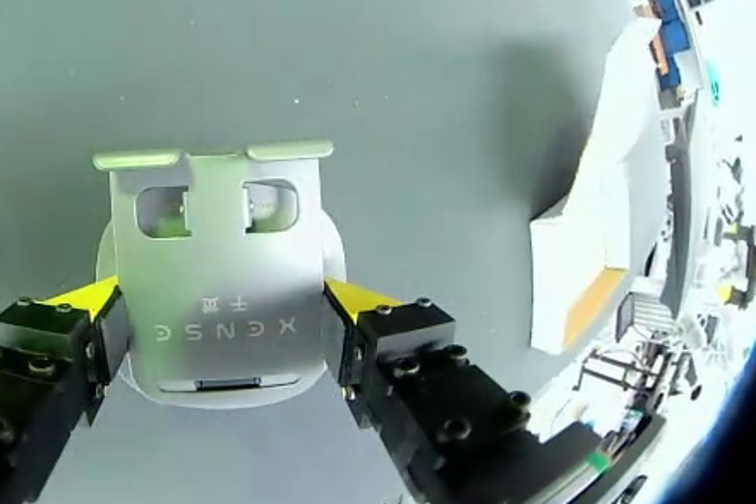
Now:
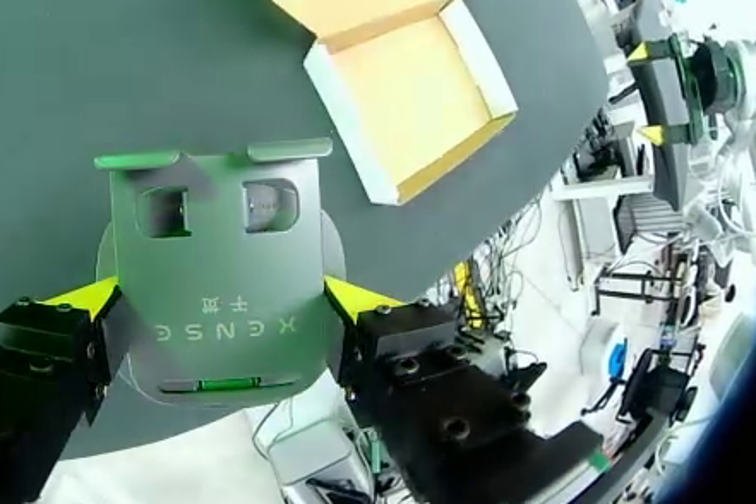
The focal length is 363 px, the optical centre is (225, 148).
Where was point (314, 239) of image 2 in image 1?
moved
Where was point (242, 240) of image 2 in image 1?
moved
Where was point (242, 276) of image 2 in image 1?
moved
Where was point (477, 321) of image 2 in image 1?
hidden
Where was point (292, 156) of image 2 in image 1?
moved
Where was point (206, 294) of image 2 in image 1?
moved
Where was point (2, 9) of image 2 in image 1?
[229, 68]
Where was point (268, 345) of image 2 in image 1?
moved
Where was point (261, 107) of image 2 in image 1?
[499, 269]
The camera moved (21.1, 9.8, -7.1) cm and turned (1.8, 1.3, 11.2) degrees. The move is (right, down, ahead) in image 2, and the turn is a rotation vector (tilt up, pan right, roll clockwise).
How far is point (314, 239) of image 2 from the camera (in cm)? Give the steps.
Match in image 1: it moved, so can't triangulate
Estimated depth: about 10.3 cm
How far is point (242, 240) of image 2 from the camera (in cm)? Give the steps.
Match in image 1: it moved, so can't triangulate
Estimated depth: about 10.0 cm
